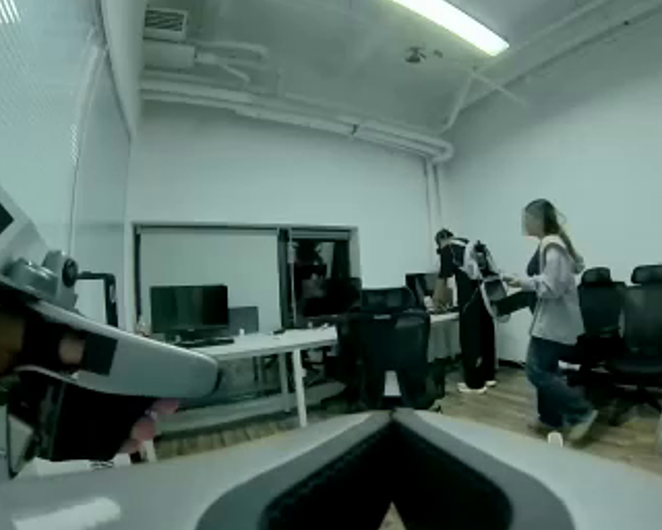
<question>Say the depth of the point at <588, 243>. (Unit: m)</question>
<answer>2.366 m</answer>
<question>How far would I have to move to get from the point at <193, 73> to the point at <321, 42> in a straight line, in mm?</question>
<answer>1289 mm</answer>
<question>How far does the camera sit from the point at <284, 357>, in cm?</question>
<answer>306.2 cm</answer>
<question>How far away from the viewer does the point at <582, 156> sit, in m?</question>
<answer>2.348 m</answer>
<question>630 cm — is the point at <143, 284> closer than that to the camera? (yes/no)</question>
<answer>yes</answer>
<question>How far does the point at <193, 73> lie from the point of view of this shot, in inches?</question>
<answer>104.7 in</answer>
